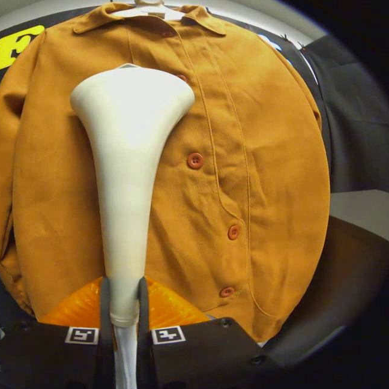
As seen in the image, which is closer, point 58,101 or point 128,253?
point 128,253

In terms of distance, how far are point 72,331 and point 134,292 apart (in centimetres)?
6.3

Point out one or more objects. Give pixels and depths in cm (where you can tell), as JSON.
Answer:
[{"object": "white garment steamer", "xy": [127, 150], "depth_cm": 11.4}, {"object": "white hanger", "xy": [149, 6]}, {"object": "mustard-brown buttoned jacket", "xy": [253, 169], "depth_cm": 18.4}]

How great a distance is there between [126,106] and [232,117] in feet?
0.351

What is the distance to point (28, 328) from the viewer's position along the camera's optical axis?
0.041m

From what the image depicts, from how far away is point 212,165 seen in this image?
0.173 meters

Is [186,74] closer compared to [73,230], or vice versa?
[73,230]

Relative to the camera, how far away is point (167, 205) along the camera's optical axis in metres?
0.165

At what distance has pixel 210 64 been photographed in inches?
6.89

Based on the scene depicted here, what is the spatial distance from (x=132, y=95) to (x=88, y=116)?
36 mm

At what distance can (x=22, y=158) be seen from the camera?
0.132 m

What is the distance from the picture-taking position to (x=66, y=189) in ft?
0.474

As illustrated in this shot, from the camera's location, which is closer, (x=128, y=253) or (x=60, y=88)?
(x=128, y=253)

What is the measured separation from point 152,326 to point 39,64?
30.0 cm

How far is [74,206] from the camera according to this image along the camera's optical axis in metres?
0.147

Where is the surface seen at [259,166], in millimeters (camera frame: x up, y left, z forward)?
(30, -66, 187)

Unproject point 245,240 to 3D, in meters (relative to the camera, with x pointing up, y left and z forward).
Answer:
(-0.049, -0.052, 0.182)

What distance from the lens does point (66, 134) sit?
0.143 metres
